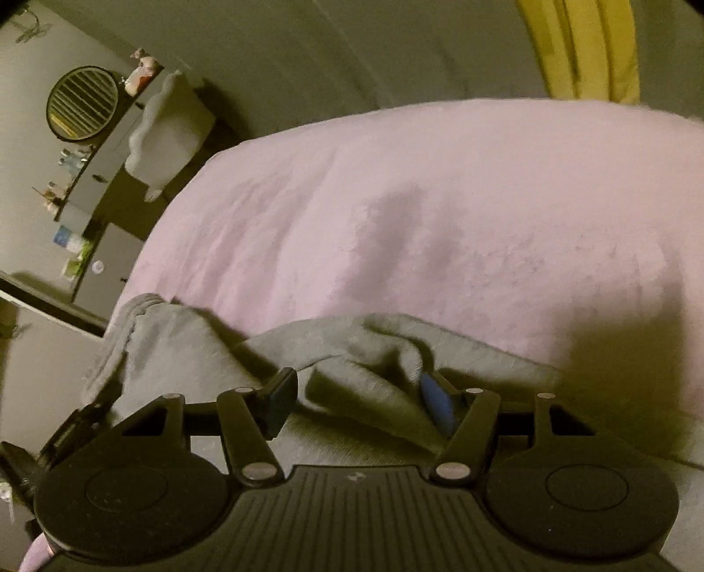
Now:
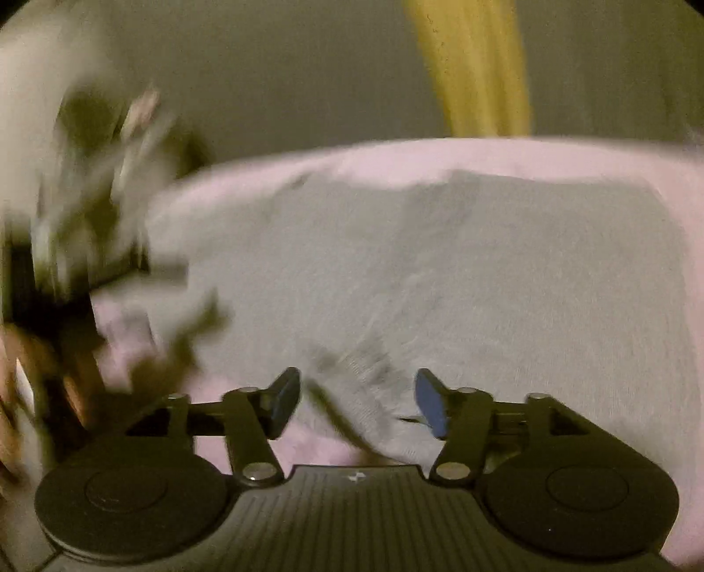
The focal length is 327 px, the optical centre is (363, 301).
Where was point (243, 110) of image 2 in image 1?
[258, 37]
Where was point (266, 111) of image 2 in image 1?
[288, 33]
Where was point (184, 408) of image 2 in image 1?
on the gripper
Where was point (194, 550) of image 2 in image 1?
on the gripper
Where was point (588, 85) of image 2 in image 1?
out of view
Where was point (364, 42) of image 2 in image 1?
out of view
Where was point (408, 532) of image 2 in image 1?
on the gripper
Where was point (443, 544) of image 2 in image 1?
on the gripper
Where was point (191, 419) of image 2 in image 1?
on the gripper
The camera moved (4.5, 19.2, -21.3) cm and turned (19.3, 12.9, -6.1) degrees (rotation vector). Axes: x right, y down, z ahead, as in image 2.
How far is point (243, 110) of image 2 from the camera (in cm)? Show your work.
In image 1: (258, 37)
Lens distortion: too large to triangulate
Estimated depth ≈ 121.6 cm
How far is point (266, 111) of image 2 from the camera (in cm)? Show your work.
In image 1: (288, 33)
Lens distortion: too large to triangulate
Estimated depth ≈ 119.1 cm
